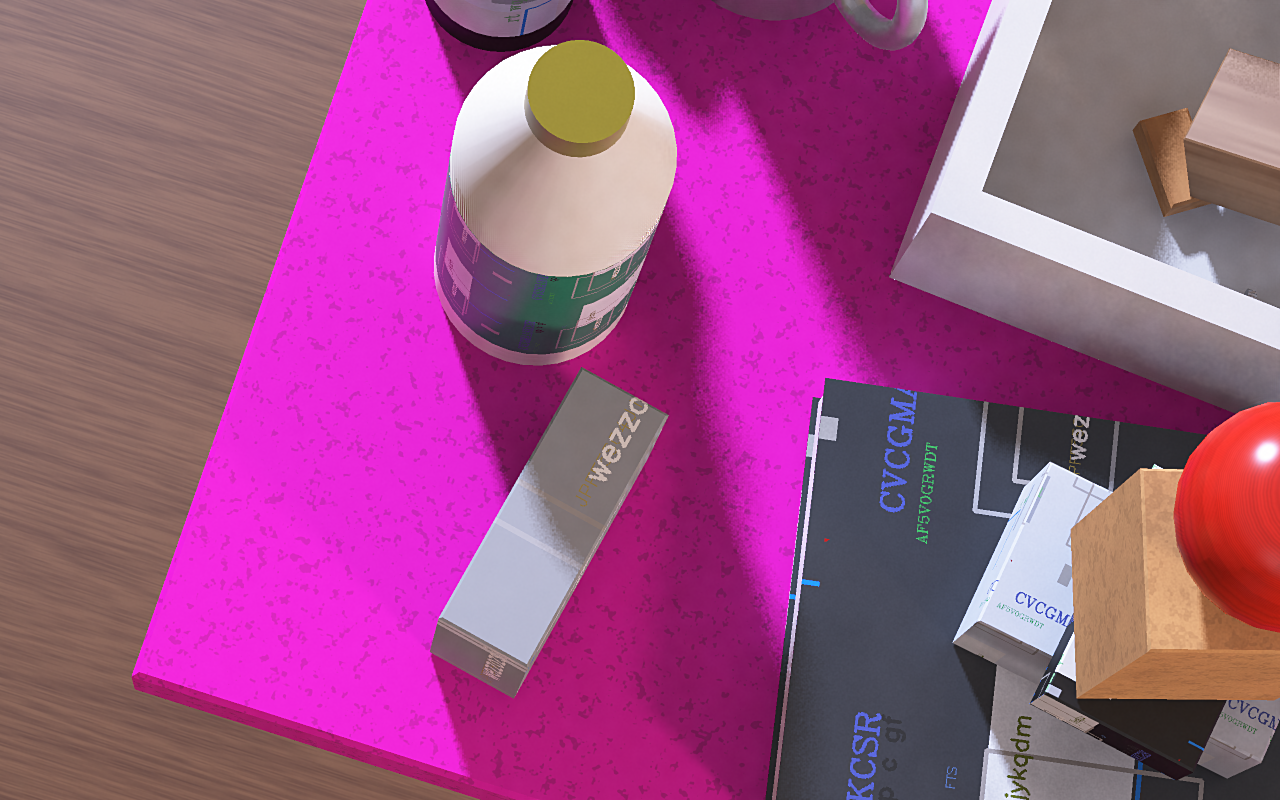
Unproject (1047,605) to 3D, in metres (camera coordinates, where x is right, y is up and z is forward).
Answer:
(0.124, -0.063, 1.032)

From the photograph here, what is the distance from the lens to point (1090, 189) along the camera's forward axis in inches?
44.63

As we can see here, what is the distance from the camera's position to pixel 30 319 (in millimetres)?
1749

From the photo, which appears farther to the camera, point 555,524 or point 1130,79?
point 1130,79

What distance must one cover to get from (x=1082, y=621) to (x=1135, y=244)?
0.181m

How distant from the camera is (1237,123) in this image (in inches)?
42.91

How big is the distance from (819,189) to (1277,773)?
24.2 cm

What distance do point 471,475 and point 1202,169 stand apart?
0.258 m

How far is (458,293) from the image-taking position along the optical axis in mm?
1067

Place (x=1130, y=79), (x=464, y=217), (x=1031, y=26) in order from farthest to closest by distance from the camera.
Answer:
(x=1130, y=79) > (x=1031, y=26) > (x=464, y=217)

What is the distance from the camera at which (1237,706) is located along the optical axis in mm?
1031

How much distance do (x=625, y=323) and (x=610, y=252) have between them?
12.7 cm

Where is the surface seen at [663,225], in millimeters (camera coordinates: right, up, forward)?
(8, 58, 1118)

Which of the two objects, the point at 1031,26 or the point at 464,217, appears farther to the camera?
the point at 1031,26

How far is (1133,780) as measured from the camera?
1.063m

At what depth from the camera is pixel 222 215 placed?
1.773 m

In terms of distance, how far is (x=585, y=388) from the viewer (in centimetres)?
103.7
